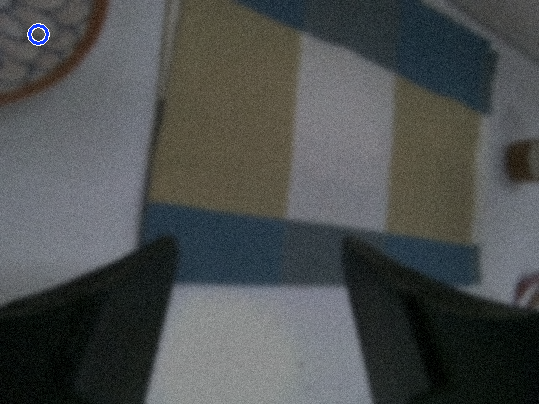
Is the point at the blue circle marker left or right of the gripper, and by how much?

Left: 0.158 meters

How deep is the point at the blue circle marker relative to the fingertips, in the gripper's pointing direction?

~0.158 meters

